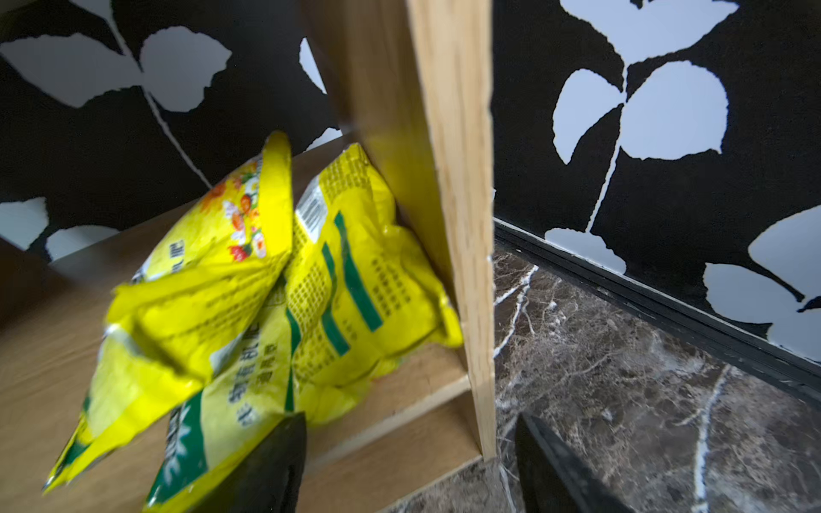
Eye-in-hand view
My fingers vs the yellow fertilizer bag at pixel (181, 316): how far apart, left to right? (Unit: inches)
3.2 left
The yellow fertilizer bag at pixel (181, 316): how far in front of the fingers, along the direction the hand points? (Unit: inches)
0.8
